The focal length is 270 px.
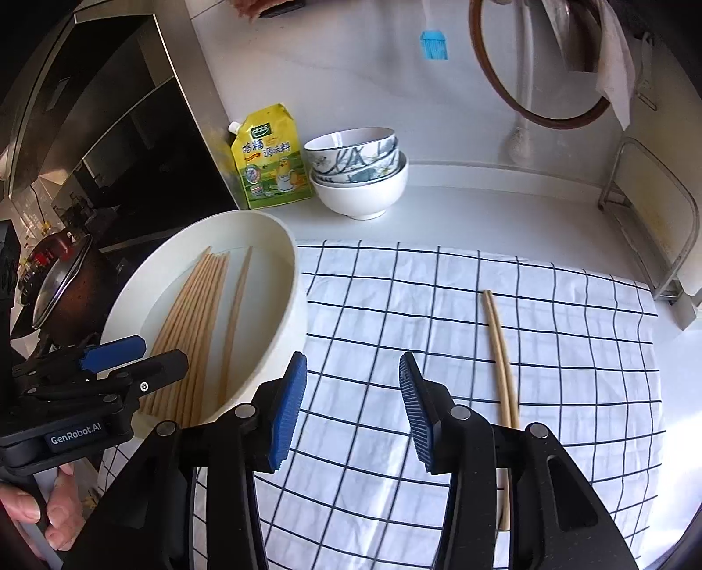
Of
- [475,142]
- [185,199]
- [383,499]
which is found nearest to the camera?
[383,499]

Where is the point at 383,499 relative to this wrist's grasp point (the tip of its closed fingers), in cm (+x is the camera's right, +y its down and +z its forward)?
(2.4, 12.4, 4.3)

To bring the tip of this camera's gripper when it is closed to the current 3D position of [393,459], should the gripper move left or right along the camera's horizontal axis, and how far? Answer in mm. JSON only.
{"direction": "right", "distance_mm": 33}

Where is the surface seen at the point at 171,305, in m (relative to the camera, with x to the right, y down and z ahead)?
(-0.252, 0.009, 0.314)

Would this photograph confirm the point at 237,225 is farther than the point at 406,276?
Yes

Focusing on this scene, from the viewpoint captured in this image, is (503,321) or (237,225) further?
(237,225)

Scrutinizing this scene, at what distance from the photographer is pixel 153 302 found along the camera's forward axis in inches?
12.72

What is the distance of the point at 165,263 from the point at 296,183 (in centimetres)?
25.0

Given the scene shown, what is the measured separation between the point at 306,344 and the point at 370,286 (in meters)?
0.094

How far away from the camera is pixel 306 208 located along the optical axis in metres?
0.429

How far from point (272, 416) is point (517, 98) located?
17.82 inches

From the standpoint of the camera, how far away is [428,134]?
1.129 ft

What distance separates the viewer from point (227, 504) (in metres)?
0.042

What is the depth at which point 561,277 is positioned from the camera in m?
0.236

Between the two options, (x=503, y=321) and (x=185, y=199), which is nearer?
(x=503, y=321)

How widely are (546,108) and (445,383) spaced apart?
1.318 ft

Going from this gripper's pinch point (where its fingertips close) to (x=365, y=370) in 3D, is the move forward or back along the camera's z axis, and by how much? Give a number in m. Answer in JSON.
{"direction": "forward", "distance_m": 0.115}

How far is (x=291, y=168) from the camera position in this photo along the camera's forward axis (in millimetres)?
403

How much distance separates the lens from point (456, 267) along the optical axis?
280 mm

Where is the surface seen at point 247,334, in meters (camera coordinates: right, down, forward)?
(-0.109, 0.036, 0.264)

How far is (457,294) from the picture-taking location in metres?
0.273

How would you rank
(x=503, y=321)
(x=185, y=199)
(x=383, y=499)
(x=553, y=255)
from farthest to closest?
(x=185, y=199) → (x=553, y=255) → (x=503, y=321) → (x=383, y=499)

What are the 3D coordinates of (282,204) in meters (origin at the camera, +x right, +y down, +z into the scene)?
(-0.123, -0.169, 0.447)

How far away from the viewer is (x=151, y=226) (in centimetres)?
48.7

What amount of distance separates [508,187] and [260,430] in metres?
0.470

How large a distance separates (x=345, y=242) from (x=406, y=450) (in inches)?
9.57

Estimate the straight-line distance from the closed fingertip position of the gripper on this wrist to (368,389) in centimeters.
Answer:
11.4
